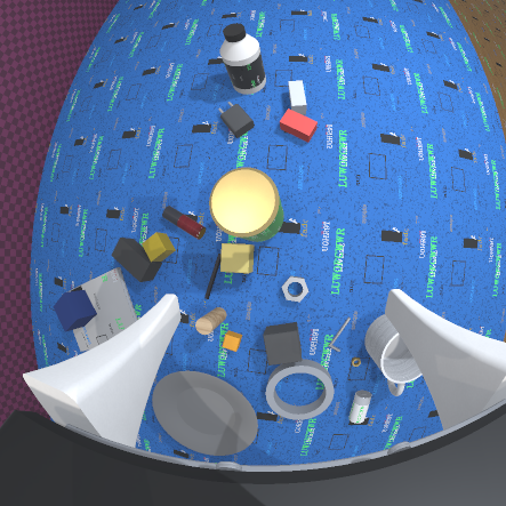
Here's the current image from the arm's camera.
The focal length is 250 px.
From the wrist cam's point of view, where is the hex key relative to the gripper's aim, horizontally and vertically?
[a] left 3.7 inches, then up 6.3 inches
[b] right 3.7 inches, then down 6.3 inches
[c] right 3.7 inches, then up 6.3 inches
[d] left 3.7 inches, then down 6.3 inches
b
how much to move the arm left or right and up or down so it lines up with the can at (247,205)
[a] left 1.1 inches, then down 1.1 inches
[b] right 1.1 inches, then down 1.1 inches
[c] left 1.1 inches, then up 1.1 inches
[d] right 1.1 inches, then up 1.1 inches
c
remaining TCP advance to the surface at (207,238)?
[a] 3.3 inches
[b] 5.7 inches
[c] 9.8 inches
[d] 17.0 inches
c
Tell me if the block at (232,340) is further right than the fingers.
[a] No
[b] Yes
a
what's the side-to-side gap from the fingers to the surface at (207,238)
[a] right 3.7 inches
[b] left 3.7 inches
b
